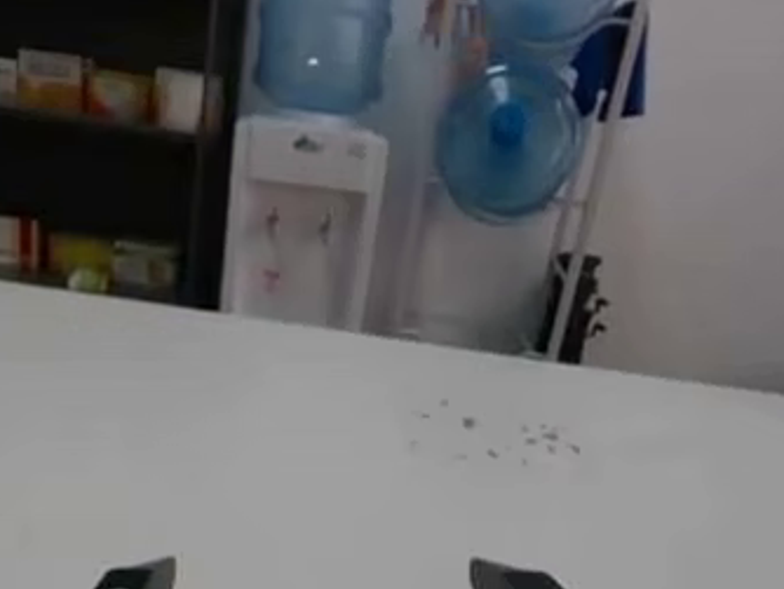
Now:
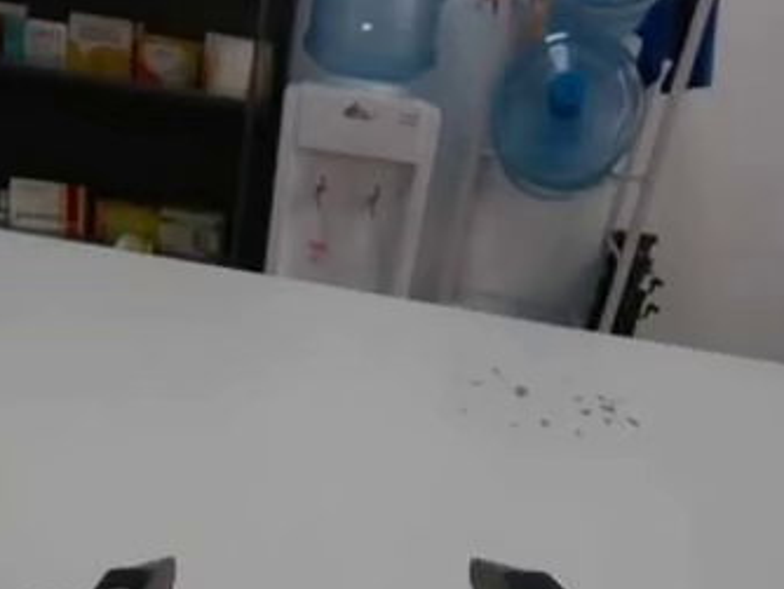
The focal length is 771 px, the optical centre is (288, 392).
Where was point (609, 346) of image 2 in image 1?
[553, 374]
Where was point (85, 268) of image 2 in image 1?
[41, 311]
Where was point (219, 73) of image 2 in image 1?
[169, 107]
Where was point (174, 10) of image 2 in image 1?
[123, 46]
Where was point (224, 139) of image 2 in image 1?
[176, 171]
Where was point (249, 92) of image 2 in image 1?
[200, 125]
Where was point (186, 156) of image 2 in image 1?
[139, 188]
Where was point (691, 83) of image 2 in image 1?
[625, 112]
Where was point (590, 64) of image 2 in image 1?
[529, 95]
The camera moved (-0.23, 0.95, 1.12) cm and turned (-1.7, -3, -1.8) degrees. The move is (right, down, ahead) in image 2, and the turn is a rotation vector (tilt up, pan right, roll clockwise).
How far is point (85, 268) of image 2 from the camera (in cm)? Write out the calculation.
In image 1: (41, 311)
Lens distortion: small
Without the rotation = (41, 311) rotated by (1.7, 3, 1.8) degrees = (87, 282)
Disparity in y = 282 - 268 = 14 px
Pixels from centre = 282 - 392 = -110 px
Depth = (focal length · move down - pixels from centre · move ahead) / disparity = (771 · 0.95 - (-110) · 1.12) / 14 = (732.45 - (-123.2)) / 14 = 855.65 / 14 = 61.1 cm
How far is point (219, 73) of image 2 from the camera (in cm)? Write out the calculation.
In image 1: (169, 107)
Lens distortion: small
Without the rotation = (169, 107) rotated by (1.7, 3, 1.8) degrees = (218, 80)
Disparity in y = 80 - 73 = 7 px, too small to triangulate
Estimated depth ≈ 158.2 cm
